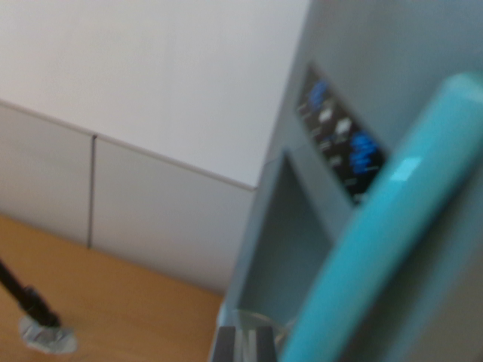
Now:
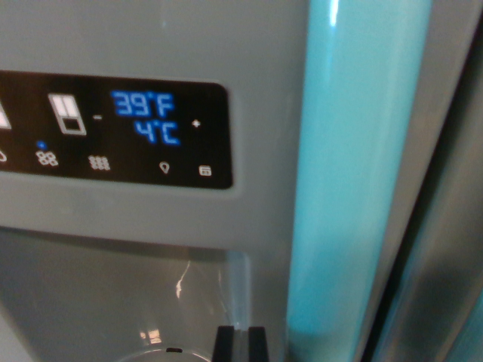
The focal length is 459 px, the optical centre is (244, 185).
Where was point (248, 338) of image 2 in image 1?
on the gripper
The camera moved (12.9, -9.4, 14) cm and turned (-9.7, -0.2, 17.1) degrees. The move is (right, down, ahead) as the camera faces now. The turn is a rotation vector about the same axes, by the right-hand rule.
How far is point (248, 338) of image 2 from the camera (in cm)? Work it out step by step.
Match in image 1: it moves with the camera, so can't triangulate
Depth ≈ 13.7 cm
